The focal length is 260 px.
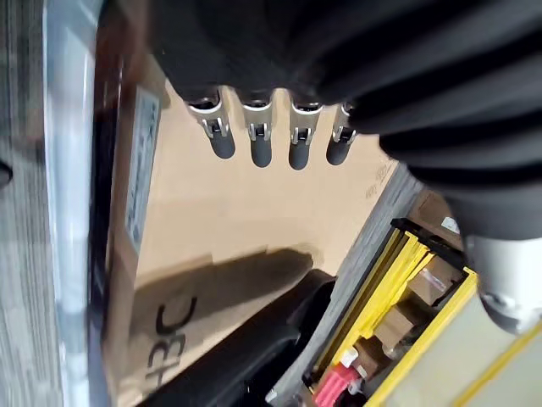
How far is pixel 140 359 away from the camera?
0.866 ft

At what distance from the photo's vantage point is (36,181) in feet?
2.086

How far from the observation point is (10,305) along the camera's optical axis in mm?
775

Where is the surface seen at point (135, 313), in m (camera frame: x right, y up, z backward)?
(-0.124, -0.083, -0.232)

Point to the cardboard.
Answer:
(220, 203)

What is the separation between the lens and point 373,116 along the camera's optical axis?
6.1cm

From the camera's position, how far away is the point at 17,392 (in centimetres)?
97.7

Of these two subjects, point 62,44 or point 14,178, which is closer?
point 62,44

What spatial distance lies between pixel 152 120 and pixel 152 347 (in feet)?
0.720

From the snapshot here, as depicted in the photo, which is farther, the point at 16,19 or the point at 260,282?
the point at 16,19

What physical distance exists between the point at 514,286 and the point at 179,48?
117mm

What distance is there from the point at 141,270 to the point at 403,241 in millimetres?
1709

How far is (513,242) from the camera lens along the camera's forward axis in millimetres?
67

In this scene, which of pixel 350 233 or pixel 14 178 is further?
pixel 14 178

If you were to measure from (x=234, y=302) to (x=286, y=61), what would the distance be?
0.952 feet

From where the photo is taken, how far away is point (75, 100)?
0.184 m

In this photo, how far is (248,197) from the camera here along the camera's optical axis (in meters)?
0.241

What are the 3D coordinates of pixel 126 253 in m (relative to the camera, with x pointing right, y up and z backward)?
(-0.126, -0.030, -0.222)
